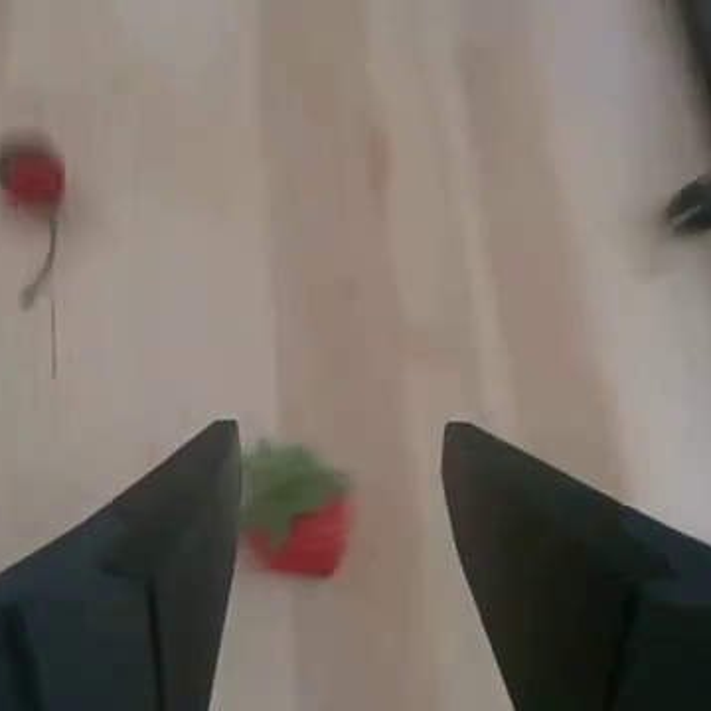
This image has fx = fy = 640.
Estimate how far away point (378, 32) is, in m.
0.282
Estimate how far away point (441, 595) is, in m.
0.216
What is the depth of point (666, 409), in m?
0.267
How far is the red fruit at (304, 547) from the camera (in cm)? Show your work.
Real span ≈ 2.7 cm
Endpoints: (265, 562), (349, 531)
Span in pixels = √((349 - 265)² + (562 - 531)²) = 90 px
Depth = focal length · real span / span in pixels = 640 · 2.7 / 90 = 19.2 cm
